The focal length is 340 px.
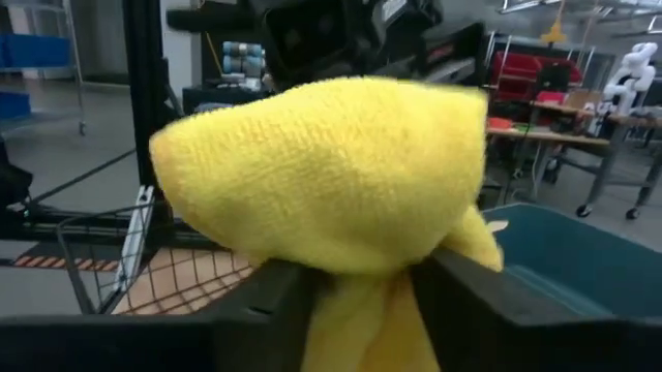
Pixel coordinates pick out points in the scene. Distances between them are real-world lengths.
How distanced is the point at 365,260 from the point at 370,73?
13.4cm

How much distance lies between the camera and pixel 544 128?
308.3 cm

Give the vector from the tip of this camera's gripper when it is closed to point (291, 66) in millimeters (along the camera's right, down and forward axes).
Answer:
(-35, -88, 81)

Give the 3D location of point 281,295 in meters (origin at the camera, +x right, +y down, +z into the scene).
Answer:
(-0.010, 0.021, 0.065)

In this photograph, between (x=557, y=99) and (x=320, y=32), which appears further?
(x=557, y=99)

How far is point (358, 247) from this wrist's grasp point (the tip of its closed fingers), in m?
0.029

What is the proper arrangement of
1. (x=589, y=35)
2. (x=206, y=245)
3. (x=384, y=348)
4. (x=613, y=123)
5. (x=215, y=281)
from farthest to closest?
(x=589, y=35), (x=613, y=123), (x=206, y=245), (x=215, y=281), (x=384, y=348)

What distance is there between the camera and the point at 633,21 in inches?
157.09

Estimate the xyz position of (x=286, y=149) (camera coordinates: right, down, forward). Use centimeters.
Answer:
(-1.1, -0.9, 7.5)

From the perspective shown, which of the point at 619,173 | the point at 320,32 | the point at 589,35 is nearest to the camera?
the point at 320,32

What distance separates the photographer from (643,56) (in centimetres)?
263.6

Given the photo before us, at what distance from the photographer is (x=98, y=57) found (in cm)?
399.2

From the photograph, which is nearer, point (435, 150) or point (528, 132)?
point (435, 150)

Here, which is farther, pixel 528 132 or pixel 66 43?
pixel 66 43

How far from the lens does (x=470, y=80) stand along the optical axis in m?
0.214

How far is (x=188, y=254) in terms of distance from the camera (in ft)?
1.715

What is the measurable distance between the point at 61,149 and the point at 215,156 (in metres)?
4.087

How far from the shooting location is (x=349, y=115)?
7.7cm

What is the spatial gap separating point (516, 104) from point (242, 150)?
12.859ft

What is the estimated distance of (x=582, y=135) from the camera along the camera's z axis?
2978 millimetres

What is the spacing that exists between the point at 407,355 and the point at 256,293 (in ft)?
0.186

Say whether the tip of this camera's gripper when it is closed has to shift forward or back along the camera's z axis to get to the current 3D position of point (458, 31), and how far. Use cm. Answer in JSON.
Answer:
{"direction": "forward", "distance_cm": 8.9}

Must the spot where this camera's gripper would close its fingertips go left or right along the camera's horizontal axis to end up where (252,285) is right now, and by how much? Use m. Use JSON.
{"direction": "left", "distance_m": 0.027}

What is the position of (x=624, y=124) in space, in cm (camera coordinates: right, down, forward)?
(241.1, -52.7, 274.7)

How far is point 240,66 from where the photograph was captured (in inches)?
87.85
